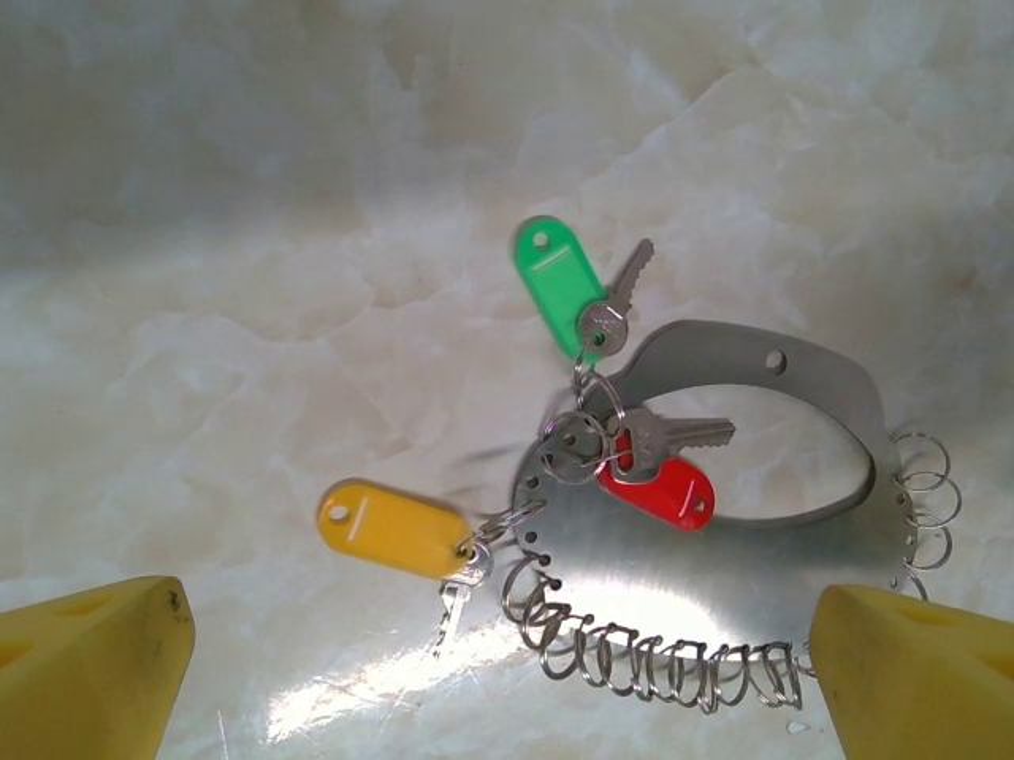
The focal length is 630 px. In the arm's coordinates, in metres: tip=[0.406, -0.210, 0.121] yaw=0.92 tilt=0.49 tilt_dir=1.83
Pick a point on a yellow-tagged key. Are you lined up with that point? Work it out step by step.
Yellow-tagged key: pixel (393, 528)
Going straight down, the gripper lands at: (394, 472)
Error right in the image ≈ -0.001 m
Error up in the image ≈ -0.017 m
Image right, in the arm's axes = (cos(yaw), sin(yaw)) = (cos(0.92), sin(0.92)) = (0.606, 0.796)
Image up, in the arm's axes = (-sin(yaw), cos(yaw)) = (-0.796, 0.606)
Move = error right * image right + error up * image up = -0.001 * (0.606, 0.796) + (-0.017) * (-0.796, 0.606) = (0.013, -0.011) m
Target = tip + move = (0.406, -0.210) + (0.013, -0.011) = (0.419, -0.221) m
Distance to move = sqrt(0.013^2 + (-0.011)^2) = 0.017 m
Lined up (within 0.02 m)? 0.017 < 0.02, so yes
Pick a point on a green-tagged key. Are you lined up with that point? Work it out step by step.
Green-tagged key: pixel (558, 284)
Going straight down, the gripper lands at: (394, 472)
Error right in the image ≈ 0.052 m
Error up in the image ≈ 0.059 m
Image right, in the arm's axes = (cos(yaw), sin(yaw)) = (cos(0.92), sin(0.92)) = (0.606, 0.796)
Image up, in the arm's axes = (-sin(yaw), cos(yaw)) = (-0.796, 0.606)
Move = error right * image right + error up * image up = 0.052 * (0.606, 0.796) + 0.059 * (-0.796, 0.606) = (-0.015, 0.077) m
Target = tip + move = (0.406, -0.210) + (-0.015, 0.077) = (0.391, -0.133) m
Distance to move = sqrt((-0.015)^2 + 0.077^2) = 0.078 m
Lined up (within 0.02 m)? 0.078 >= 0.02, so no
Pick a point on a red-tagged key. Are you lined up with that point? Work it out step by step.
Red-tagged key: pixel (658, 483)
Going straight down, the gripper lands at: (394, 472)
Error right in the image ≈ 0.088 m
Error up in the image ≈ -0.007 m
Image right, in the arm's axes = (cos(yaw), sin(yaw)) = (cos(0.92), sin(0.92)) = (0.606, 0.796)
Image up, in the arm's axes = (-sin(yaw), cos(yaw)) = (-0.796, 0.606)
Move = error right * image right + error up * image up = 0.088 * (0.606, 0.796) + (-0.007) * (-0.796, 0.606) = (0.059, 0.066) m
Target = tip + move = (0.406, -0.210) + (0.059, 0.066) = (0.465, -0.144) m
Distance to move = sqrt(0.059^2 + 0.066^2) = 0.089 m
Lined up (within 0.02 m)? 0.089 >= 0.02, so no
